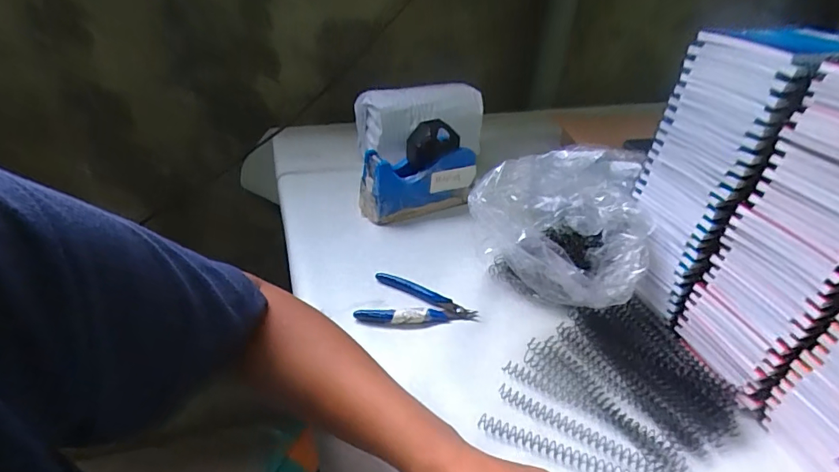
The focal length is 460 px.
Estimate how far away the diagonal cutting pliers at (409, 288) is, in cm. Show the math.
Edges: (353, 316), (477, 313)
Physical size across the line of sight ≈ 13.3 cm
Size in the image = sqrt((477 - 353)^2 + (316 - 313)^2) = 124 px
Depth = focal length * physical size / size in the image = 460 * 13.3 / 124 = 49.3 cm
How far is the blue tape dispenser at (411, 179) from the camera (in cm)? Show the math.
Edges: (362, 172), (476, 172)
Physical size across the line of sight ≈ 15.5 cm
Size in the image = 476 - 362 = 114 px
Depth = focal length * physical size / size in the image = 460 * 15.5 / 114 = 62.5 cm
